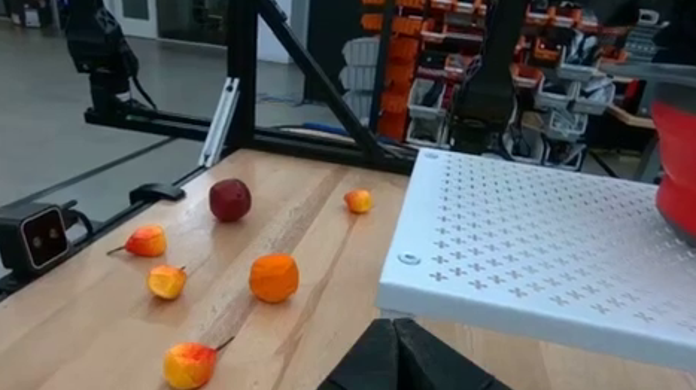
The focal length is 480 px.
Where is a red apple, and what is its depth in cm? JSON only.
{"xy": [230, 195], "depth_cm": 52.6}
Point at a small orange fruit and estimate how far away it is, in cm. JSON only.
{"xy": [273, 277], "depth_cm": 39.3}
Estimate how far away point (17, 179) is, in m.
2.604
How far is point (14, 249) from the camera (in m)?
0.385
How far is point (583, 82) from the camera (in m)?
2.213
